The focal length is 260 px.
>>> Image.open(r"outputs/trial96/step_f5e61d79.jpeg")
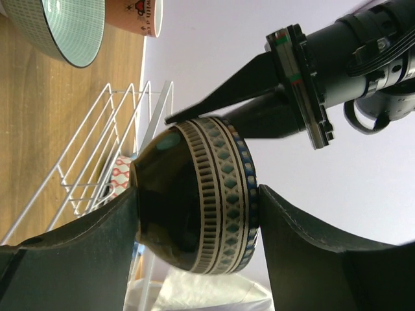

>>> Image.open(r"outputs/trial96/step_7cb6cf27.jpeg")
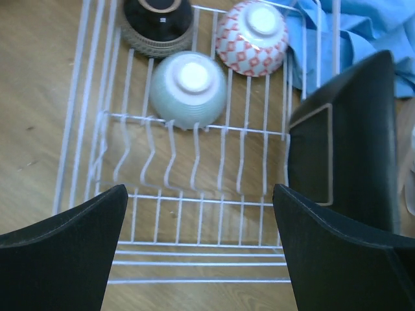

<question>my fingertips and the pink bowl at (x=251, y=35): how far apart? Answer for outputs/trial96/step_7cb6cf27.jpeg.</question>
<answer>27.8 centimeters</answer>
